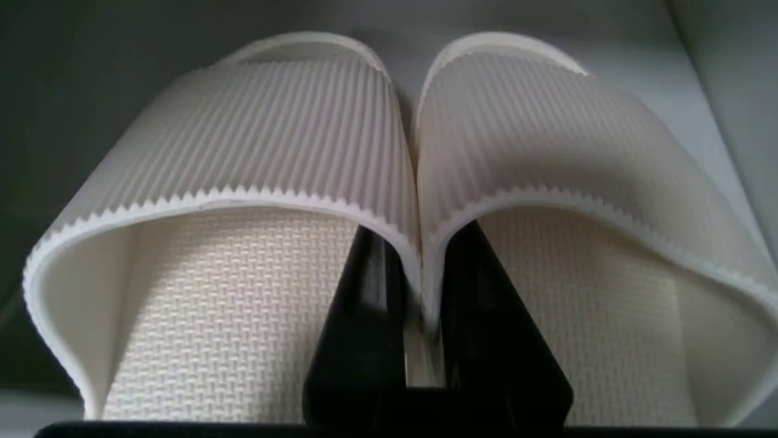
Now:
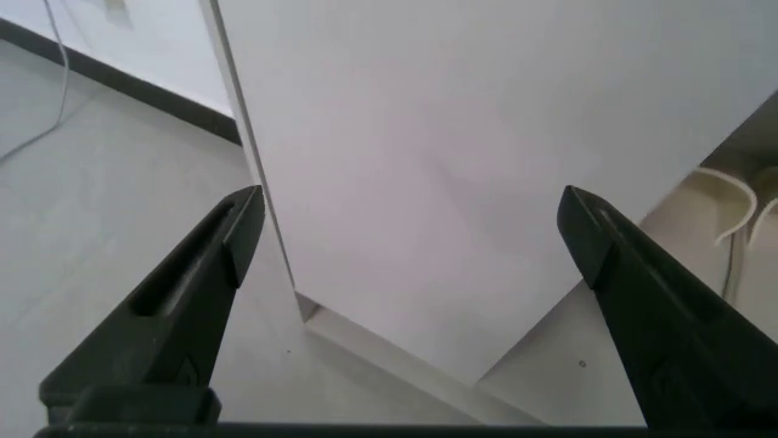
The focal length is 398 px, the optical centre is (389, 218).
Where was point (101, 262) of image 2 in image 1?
out of view
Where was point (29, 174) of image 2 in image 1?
out of view
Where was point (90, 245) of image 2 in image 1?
out of view
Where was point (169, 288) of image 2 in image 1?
on the gripper
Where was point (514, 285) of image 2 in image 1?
out of view
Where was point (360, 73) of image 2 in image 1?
out of view
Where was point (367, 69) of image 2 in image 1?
out of view
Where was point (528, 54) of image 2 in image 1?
out of view
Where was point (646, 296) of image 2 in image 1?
on the gripper
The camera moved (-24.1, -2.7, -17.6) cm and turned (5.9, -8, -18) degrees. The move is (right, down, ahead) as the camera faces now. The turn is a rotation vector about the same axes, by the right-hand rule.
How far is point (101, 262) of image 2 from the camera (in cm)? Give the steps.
In image 1: out of view, so can't triangulate
Estimated depth: about 71.2 cm
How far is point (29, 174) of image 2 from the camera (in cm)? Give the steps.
In image 1: out of view, so can't triangulate
Estimated depth: about 80.7 cm
